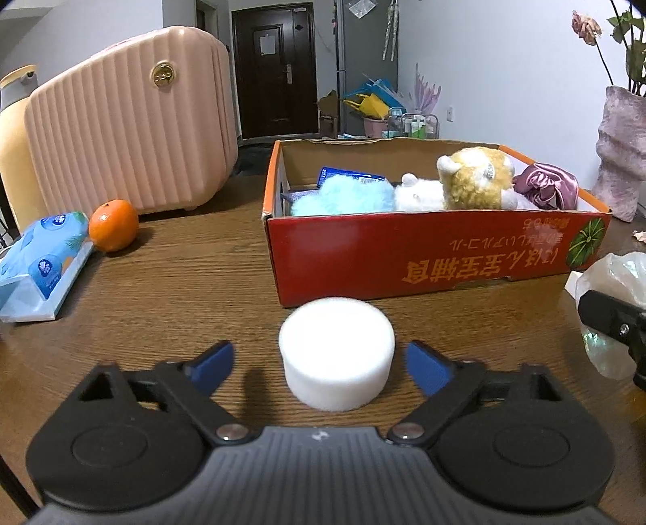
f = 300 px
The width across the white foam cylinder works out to 55 millimeters.
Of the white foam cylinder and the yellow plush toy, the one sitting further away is the yellow plush toy.
